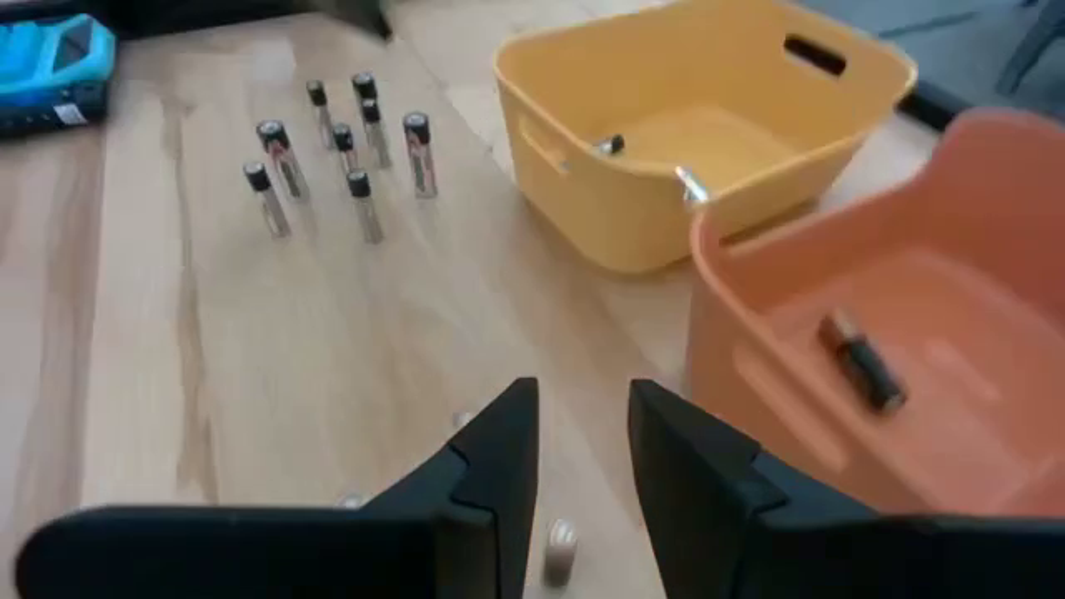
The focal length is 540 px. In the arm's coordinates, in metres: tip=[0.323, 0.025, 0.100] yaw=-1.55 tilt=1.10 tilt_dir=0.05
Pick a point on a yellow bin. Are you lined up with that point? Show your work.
Yellow bin: pixel (744, 90)
Spot straight below the gripper: (582, 563)
Offset right in the picture ~ 0.128 m
Offset up in the picture ~ 0.296 m
Picture right, in the arm's axes = (cos(yaw), sin(yaw)) = (cos(-1.55), sin(-1.55)) = (0.021, -1.000)
Picture up, in the arm's axes = (-sin(yaw), cos(yaw)) = (1.000, 0.021)
Move = offset right * picture right + offset up * picture up = 0.128 * (0.021, -1.000) + 0.296 * (1.000, 0.021) = (0.299, -0.122) m
Goal = tip + move = (0.323, 0.025) + (0.299, -0.122) = (0.622, -0.097) m
Length of the move = sqrt(0.299**2 + (-0.122)**2) = 0.323 m
Lined up (within 0.02 m)? 0.323 >= 0.02, so no
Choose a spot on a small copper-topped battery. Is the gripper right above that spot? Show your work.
Small copper-topped battery: pixel (844, 340)
Spot straight below the gripper: (582, 563)
Offset right in the picture ~ 0.124 m
Offset up in the picture ~ 0.090 m
Picture right, in the arm's axes = (cos(yaw), sin(yaw)) = (cos(-1.55), sin(-1.55)) = (0.021, -1.000)
Picture up, in the arm's axes = (-sin(yaw), cos(yaw)) = (1.000, 0.021)
Move = offset right * picture right + offset up * picture up = 0.124 * (0.021, -1.000) + 0.090 * (1.000, 0.021) = (0.093, -0.122) m
Goal = tip + move = (0.323, 0.025) + (0.093, -0.122) = (0.416, -0.097) m
Length of the move = sqrt(0.093**2 + (-0.122)**2) = 0.153 m
Lined up (within 0.02 m)? 0.153 >= 0.02, so no
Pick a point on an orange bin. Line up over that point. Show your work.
Orange bin: pixel (934, 258)
Spot straight below the gripper: (582, 563)
Offset right in the picture ~ 0.197 m
Offset up in the picture ~ 0.151 m
Picture right, in the arm's axes = (cos(yaw), sin(yaw)) = (cos(-1.55), sin(-1.55)) = (0.021, -1.000)
Picture up, in the arm's axes = (-sin(yaw), cos(yaw)) = (1.000, 0.021)
Move = offset right * picture right + offset up * picture up = 0.197 * (0.021, -1.000) + 0.151 * (1.000, 0.021) = (0.155, -0.194) m
Goal = tip + move = (0.323, 0.025) + (0.155, -0.194) = (0.478, -0.169) m
Length of the move = sqrt(0.155**2 + (-0.194)**2) = 0.248 m
Lined up already (within 0.02 m)? 0.248 >= 0.02, so no
